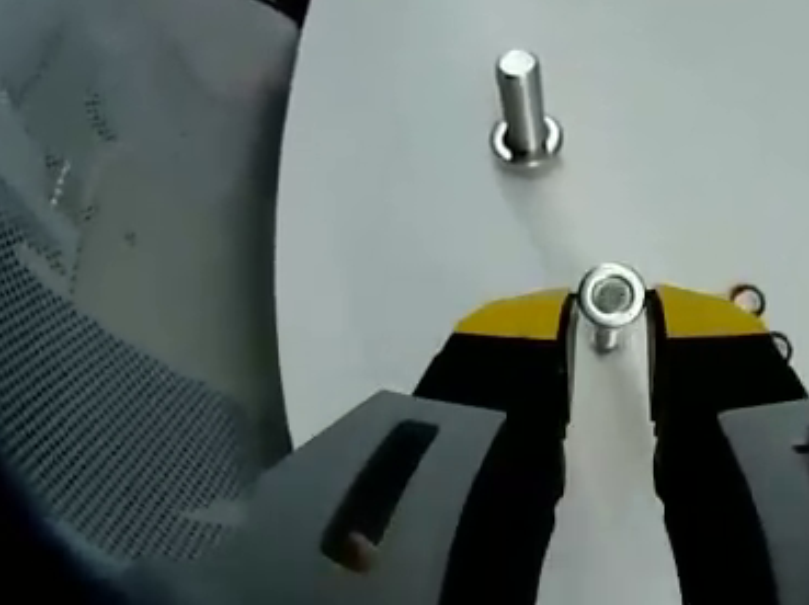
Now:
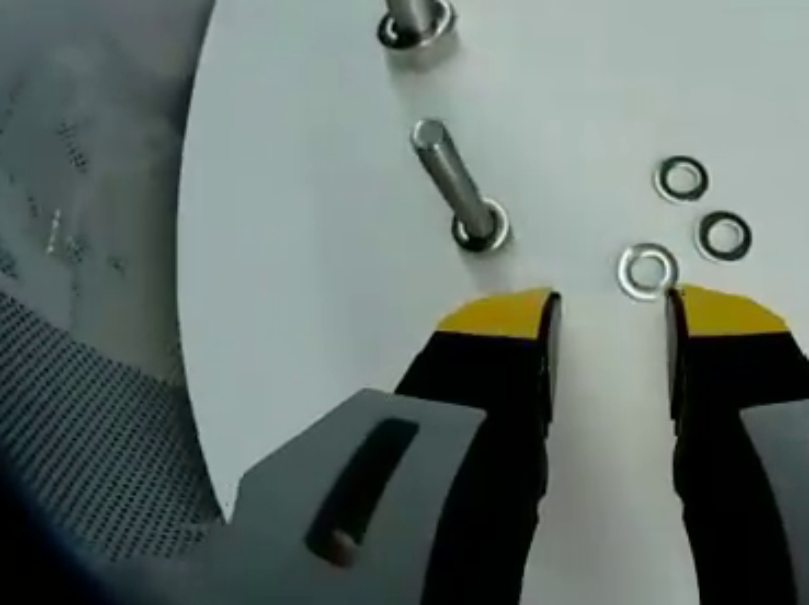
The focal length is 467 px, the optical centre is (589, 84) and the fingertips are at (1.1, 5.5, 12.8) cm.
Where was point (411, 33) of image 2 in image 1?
[523, 152]
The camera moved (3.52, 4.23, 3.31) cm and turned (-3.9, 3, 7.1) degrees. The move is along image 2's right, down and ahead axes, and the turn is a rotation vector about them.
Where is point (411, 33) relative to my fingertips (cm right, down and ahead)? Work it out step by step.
Same point in image 1: (523, 152)
Lens distortion: small
Without the rotation = (523, 152) rotated by (3.9, -3, -7.1) degrees = (506, 129)
Parallax in y = 129 − 33 = 96 px
Pixels from centre = 129 − 84 = 45 px
Depth = (focal length × move down − pixels from centre × move ahead) ÷ parallax = (467 × 4.23 − 45 × 3.31) ÷ 96 = (1975.41 − 148.95) ÷ 96 = 1826.46 ÷ 96 = 19.0 cm
Right of the camera ≈ -7.8 cm
Down from the camera ≈ -2.2 cm
Offset = (right, down, depth) − fingertips = (-7.8, -2.2, 19.0) − (1.1, 5.5, 12.8) = (-8.9, -7.7, 6.2) cm
If I closed now, would that point be between the fingertips? no
